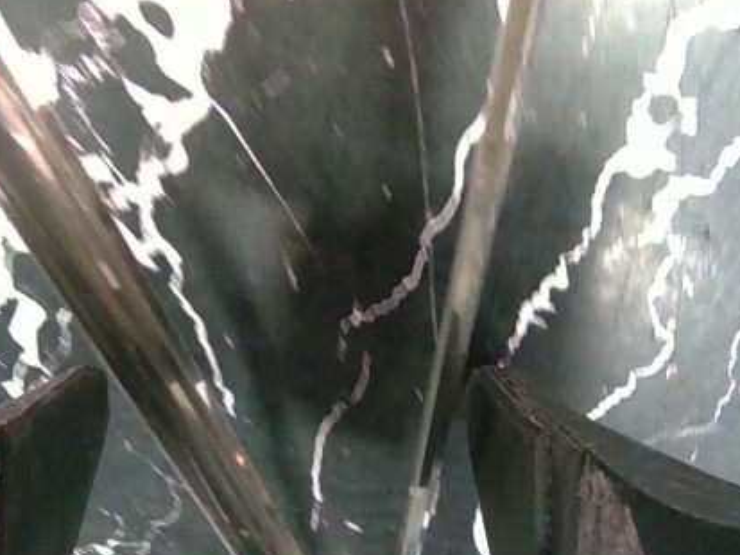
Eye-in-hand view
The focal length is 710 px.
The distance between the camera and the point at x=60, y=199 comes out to 149 millimetres.
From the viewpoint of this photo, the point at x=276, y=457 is 170 millimetres away.
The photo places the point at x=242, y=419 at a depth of 167 millimetres.
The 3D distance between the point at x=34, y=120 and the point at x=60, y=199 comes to 17 millimetres.
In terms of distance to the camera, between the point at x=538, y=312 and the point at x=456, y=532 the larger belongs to the point at x=456, y=532.
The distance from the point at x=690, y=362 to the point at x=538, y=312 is 33 millimetres.
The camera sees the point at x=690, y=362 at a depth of 148 millimetres.
